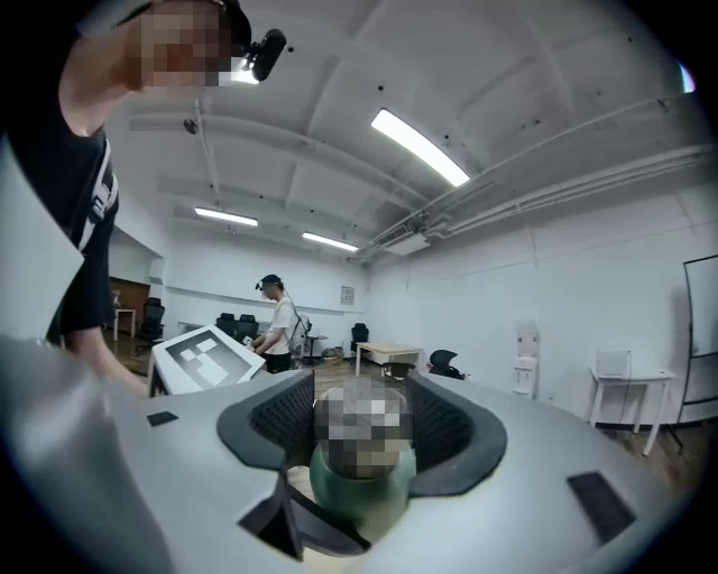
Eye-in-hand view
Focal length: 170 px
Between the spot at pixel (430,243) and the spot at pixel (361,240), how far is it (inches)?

62.9 inches

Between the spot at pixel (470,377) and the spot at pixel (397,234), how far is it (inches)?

110.3 inches

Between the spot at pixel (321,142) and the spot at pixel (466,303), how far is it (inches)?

124.6 inches

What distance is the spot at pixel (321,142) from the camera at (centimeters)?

175.7 centimeters

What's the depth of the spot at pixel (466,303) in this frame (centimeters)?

252.0 centimeters

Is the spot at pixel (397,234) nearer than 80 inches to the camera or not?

no

